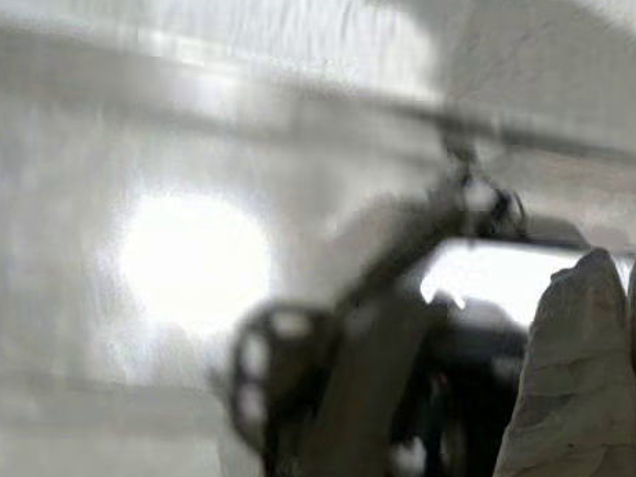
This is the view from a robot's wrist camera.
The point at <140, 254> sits 115 centimetres from the camera.
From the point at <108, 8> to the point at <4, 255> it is 81 centimetres.
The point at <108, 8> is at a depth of 39 centimetres.
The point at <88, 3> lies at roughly 39 centimetres from the camera.
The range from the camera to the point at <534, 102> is 40 centimetres.
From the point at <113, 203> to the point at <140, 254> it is 7 centimetres.
